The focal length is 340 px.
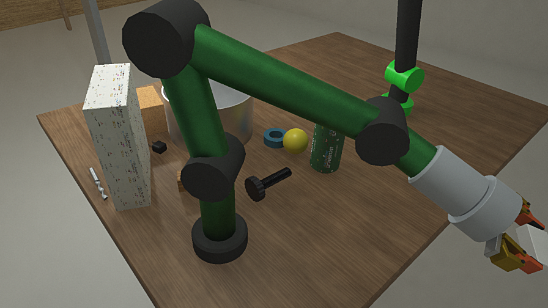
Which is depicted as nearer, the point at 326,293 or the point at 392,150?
the point at 392,150

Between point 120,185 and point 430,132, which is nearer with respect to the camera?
point 120,185

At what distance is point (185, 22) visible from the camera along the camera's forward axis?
0.34 meters

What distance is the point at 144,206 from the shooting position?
618 millimetres

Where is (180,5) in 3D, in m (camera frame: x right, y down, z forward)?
(-0.096, -0.153, 0.354)

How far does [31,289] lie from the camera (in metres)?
1.22

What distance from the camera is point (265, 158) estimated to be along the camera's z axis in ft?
2.45

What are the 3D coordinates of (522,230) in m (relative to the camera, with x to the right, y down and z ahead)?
(0.323, 0.099, 0.448)

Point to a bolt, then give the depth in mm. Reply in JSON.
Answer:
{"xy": [259, 186], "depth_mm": 615}

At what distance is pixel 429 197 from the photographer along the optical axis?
0.45m

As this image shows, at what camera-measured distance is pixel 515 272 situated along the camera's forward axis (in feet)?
4.48

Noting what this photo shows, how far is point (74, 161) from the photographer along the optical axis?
2.334ft

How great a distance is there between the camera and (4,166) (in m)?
1.73

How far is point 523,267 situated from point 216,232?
1.309 ft

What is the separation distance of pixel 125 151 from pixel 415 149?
426mm

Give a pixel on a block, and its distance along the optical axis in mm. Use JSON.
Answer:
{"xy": [534, 244], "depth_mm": 427}

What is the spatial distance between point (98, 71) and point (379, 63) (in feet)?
3.06

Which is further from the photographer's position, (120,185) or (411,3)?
(411,3)

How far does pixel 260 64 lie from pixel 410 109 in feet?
2.11
